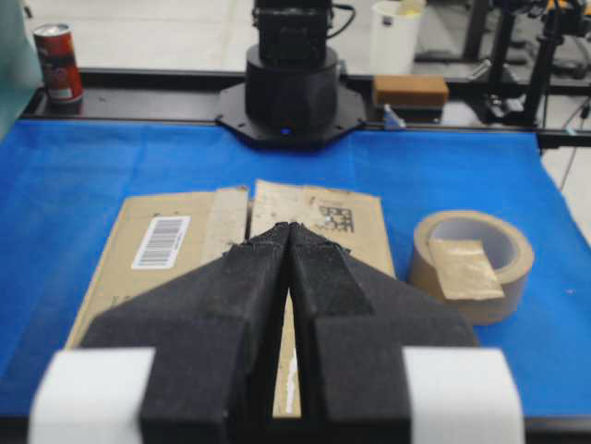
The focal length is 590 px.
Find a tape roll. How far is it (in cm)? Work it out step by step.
Location: (494, 301)
Endpoints: (414, 244), (523, 285)
Apparent span = sqrt((523 - 414)^2 + (285 - 244)^2) = 116 px
Real span: about 9.7 cm
Distance = focal length * real span / apparent span = 590 * 9.7 / 116 = 49.3 cm
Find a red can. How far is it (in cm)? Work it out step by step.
Location: (57, 60)
Endpoints: (50, 24), (68, 103)
Apparent span = sqrt((68 - 50)^2 + (103 - 24)^2) = 81 px
Real span: about 12.0 cm
Distance = focal length * real span / apparent span = 590 * 12.0 / 81 = 87.4 cm
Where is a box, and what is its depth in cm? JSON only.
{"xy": [175, 232], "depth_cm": 41.5}
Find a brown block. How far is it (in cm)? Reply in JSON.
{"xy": [410, 91], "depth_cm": 90.6}
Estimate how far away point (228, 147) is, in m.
0.769
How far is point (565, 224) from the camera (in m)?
0.659
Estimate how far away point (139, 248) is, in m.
0.401
